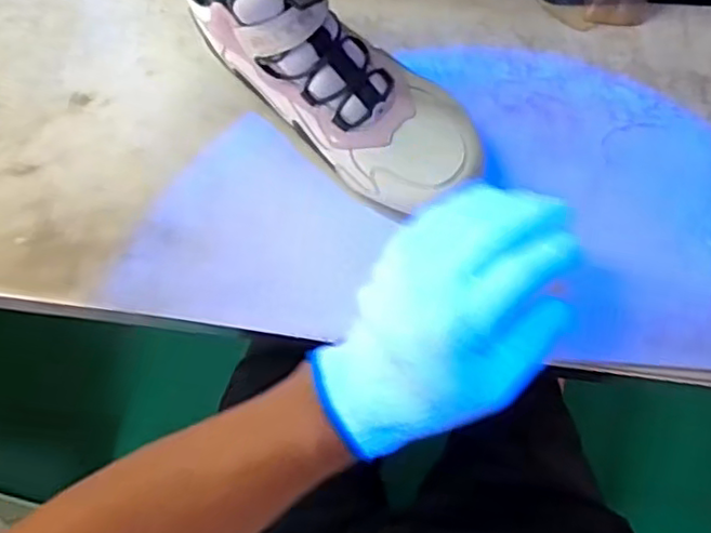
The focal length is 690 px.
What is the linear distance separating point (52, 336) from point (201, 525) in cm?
130.6

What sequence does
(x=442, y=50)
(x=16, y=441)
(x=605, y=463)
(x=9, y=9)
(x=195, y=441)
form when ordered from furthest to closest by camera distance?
1. (x=16, y=441)
2. (x=605, y=463)
3. (x=9, y=9)
4. (x=442, y=50)
5. (x=195, y=441)

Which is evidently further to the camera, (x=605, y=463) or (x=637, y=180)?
(x=605, y=463)

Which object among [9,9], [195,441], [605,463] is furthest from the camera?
[605,463]

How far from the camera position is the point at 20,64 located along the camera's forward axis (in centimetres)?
59.9

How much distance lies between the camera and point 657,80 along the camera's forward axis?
20.09 inches

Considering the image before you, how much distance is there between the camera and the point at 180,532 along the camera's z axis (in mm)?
398

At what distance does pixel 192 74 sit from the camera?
572 mm

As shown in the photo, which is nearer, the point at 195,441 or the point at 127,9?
the point at 195,441

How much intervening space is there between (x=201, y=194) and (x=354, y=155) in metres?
0.131

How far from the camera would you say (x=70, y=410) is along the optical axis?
1639mm

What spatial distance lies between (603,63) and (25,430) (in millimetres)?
1450

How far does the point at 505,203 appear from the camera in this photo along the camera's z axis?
16.00 inches

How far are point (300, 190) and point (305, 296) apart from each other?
0.081m

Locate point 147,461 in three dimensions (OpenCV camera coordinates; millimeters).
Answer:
(-107, 101, 414)

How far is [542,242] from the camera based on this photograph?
390mm

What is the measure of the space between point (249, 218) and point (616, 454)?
83.5cm

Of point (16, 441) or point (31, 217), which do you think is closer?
point (31, 217)

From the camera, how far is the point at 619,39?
52.3 cm

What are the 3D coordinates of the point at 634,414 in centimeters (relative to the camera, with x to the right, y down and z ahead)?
(45.8, 23.6, 110.6)

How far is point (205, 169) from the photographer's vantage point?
0.546 meters

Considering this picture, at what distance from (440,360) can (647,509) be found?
883 mm

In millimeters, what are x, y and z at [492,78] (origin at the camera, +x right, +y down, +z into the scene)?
(111, -151, 527)
